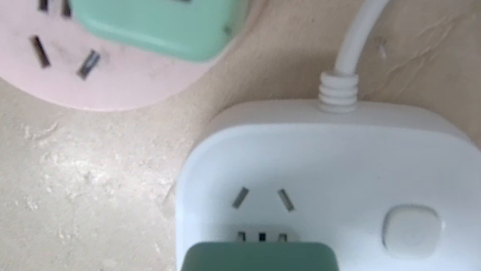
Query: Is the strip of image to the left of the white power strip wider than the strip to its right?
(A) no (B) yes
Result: (B)
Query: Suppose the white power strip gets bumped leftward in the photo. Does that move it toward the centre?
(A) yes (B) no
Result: (A)
